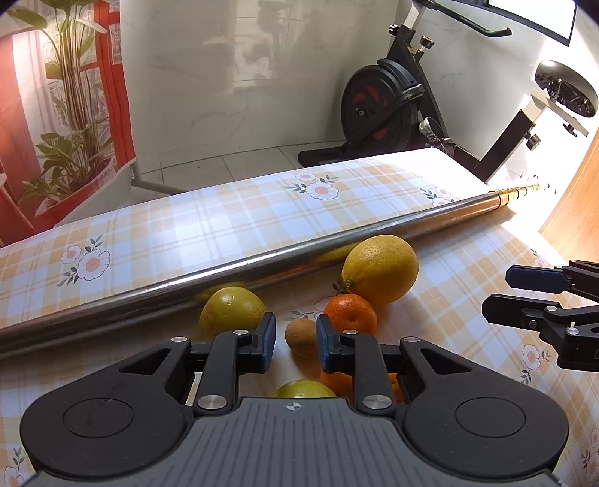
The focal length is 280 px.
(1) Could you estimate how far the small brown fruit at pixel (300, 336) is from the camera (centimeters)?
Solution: Estimated at 18.4 centimeters.
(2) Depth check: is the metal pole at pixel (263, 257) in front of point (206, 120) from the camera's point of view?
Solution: yes
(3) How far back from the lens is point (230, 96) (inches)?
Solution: The depth is 43.0 inches.
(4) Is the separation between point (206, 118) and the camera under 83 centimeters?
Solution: no
